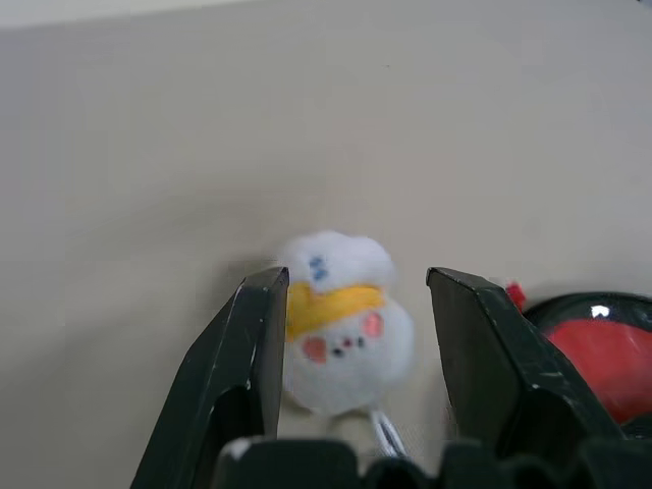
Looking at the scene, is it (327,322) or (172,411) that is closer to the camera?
(172,411)

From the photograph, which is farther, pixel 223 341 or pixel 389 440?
pixel 389 440

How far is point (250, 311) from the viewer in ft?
0.244

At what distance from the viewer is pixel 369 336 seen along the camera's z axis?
147mm

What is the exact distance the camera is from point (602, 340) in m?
0.182

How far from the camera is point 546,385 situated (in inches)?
2.39

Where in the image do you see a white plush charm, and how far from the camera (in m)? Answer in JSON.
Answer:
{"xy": [340, 319], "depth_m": 0.144}

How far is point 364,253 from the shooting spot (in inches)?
6.15

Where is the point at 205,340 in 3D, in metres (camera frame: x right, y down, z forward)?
(-0.021, 0.017, 0.071)

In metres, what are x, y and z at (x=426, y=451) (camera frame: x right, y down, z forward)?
(0.038, 0.078, 0.150)

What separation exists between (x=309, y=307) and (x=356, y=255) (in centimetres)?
2.7

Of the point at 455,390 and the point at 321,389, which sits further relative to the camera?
the point at 321,389

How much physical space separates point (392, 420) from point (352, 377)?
0.086ft

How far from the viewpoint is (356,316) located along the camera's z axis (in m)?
0.146

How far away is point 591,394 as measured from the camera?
6.1 cm

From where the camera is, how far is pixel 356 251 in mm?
155

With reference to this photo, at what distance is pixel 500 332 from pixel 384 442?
101mm
